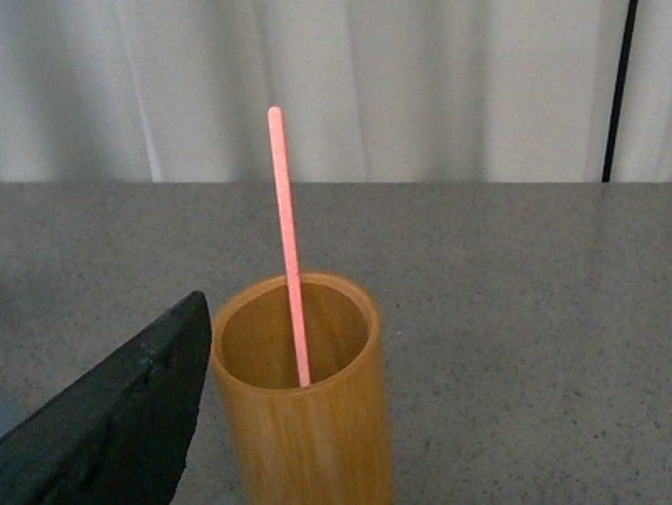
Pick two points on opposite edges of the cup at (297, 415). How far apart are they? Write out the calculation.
Physical span ≈ 7.1 cm
Edges: (229, 421), (385, 409)
Apparent span = √((385 - 229)² + (421 - 409)²) = 156 px
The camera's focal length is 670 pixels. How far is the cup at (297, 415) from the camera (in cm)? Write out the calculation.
Distance from the camera = focal length × physical span / apparent span = 670 × 7.1 / 156 = 30.5 cm
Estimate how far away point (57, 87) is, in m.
0.652
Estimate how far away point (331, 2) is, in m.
0.569
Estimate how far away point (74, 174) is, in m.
0.699
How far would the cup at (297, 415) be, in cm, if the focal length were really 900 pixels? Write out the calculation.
Distance from the camera = focal length × physical span / apparent span = 900 × 7.1 / 156 = 41.0 cm
